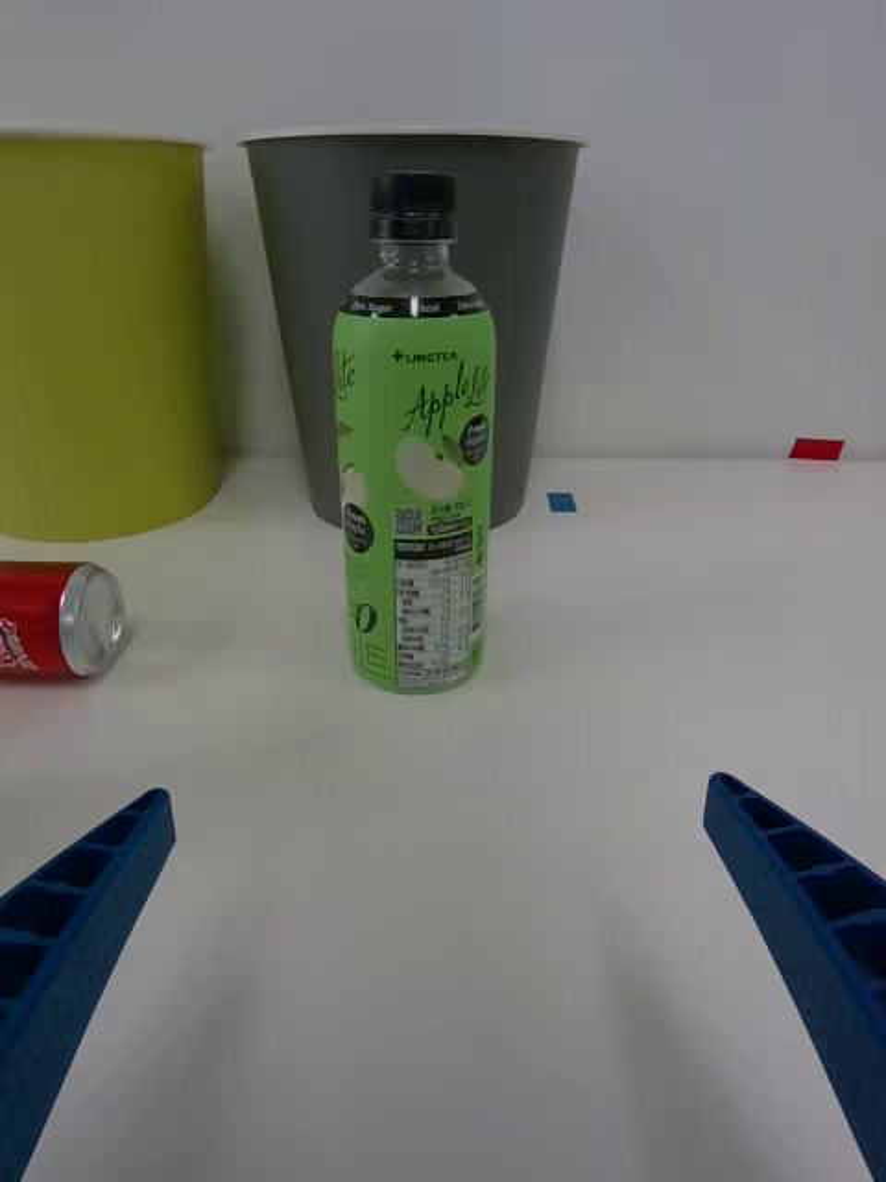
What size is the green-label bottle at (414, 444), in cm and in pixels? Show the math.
Physical size ≈ 20.7 cm
Endpoints: (414, 172), (414, 691)
Apparent size = 691 - 172 = 519 px
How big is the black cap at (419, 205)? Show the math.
Physical size ≈ 2.9 cm
Endpoints: (371, 205), (454, 205)
Apparent size = 454 - 371 = 83 px
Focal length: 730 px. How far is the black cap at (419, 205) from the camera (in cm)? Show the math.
Depth = focal length * physical size / apparent size = 730 * 2.9 / 83 = 25.5 cm
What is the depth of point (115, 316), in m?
0.42
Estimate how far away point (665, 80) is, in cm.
49.5
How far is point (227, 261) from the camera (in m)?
0.55
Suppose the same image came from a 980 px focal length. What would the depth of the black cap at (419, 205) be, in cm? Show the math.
Depth = focal length * physical size / apparent size = 980 * 2.9 / 83 = 34.2 cm
